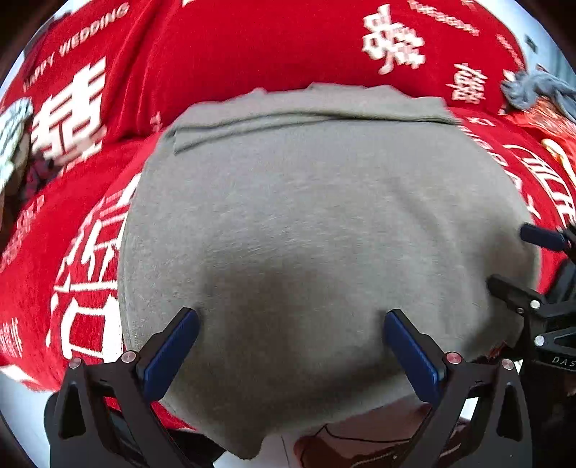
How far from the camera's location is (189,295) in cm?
11.6

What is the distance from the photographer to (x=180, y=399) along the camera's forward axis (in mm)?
84

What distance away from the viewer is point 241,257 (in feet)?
0.421

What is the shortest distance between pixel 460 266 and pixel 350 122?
0.185m

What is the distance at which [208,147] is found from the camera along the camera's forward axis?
200 millimetres

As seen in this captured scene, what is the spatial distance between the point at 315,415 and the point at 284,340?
0.041m

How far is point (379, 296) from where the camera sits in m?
0.111

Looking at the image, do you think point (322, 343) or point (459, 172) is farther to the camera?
point (459, 172)

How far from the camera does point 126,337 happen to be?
10.1 cm

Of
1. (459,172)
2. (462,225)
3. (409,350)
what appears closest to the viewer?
(409,350)

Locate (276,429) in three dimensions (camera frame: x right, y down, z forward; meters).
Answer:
(-0.006, 0.087, 0.079)

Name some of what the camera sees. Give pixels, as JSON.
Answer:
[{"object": "red wedding bedspread", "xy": [223, 47]}]

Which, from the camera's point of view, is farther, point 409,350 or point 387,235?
point 387,235

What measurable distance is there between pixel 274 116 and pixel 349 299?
8.01 inches

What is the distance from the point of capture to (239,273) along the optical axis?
0.123 metres

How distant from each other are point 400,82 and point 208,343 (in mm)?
627

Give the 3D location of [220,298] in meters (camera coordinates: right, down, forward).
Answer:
(-0.038, 0.029, 0.114)

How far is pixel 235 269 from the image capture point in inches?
4.89
